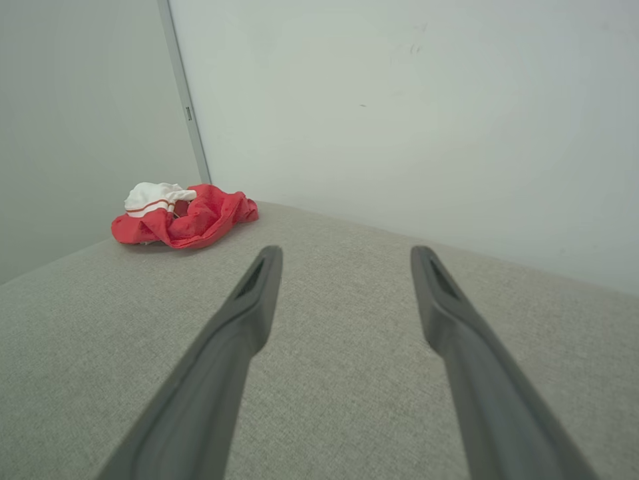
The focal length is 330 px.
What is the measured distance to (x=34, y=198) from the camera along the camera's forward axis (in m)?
0.774

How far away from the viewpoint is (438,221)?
2.024 ft

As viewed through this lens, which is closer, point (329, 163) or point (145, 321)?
point (145, 321)

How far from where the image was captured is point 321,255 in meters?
0.420

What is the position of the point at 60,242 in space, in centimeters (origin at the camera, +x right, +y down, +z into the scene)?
(-64.5, 0.6, 83.9)

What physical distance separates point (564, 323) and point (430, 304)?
0.899 feet

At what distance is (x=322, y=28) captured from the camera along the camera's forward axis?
24.67 inches

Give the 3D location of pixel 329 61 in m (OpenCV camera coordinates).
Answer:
(0.020, -0.359, 0.644)

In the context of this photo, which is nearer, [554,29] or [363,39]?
[554,29]

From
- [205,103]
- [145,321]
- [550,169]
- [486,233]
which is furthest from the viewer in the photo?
[205,103]

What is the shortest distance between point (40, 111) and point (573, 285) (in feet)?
3.438

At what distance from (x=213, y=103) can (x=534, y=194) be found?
0.844 metres

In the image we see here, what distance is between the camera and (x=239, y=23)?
2.496 feet

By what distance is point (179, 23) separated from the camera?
0.900 meters

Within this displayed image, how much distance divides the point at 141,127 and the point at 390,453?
998mm

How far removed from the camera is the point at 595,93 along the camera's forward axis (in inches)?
15.53

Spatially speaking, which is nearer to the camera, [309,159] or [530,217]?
[530,217]

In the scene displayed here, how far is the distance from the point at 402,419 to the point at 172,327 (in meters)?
0.226

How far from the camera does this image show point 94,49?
0.784 metres

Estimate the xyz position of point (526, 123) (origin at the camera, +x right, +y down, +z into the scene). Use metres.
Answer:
(0.312, -0.176, 0.461)

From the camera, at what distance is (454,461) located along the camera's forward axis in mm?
182

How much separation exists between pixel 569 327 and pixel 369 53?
1.778 ft

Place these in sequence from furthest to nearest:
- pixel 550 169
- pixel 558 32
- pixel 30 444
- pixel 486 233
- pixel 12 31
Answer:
pixel 12 31 → pixel 486 233 → pixel 550 169 → pixel 558 32 → pixel 30 444
